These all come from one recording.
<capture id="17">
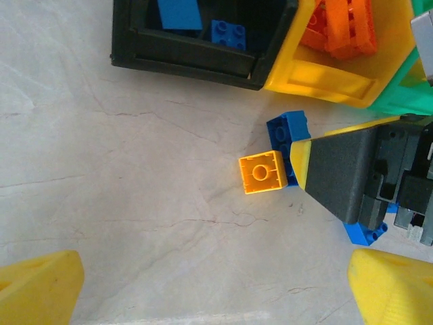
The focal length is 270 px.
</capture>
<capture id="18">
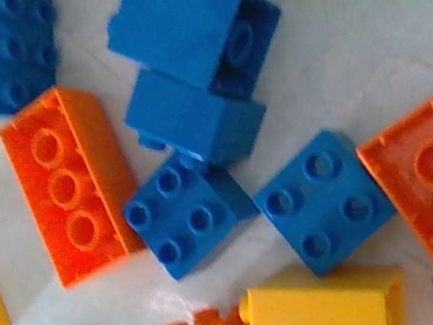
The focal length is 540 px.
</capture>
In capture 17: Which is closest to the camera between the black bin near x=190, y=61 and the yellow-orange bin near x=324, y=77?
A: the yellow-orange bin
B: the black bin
B

